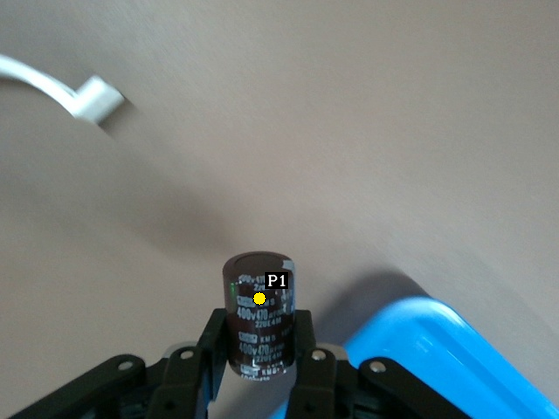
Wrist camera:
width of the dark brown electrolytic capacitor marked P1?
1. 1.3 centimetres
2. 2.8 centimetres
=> 2.
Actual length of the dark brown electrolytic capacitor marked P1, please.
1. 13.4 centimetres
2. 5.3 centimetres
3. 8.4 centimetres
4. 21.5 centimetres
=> 2.
